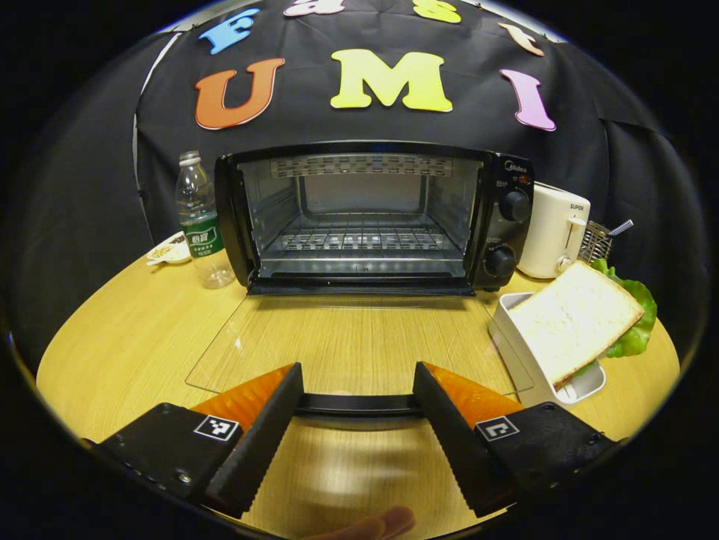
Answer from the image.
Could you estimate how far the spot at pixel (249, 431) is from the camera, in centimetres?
6.7
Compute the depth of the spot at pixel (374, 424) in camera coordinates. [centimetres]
13.2
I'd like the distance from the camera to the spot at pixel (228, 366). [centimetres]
17.7
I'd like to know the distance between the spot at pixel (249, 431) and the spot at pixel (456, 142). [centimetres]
70.1
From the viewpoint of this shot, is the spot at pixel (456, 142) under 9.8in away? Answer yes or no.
no
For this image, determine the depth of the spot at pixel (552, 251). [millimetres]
255
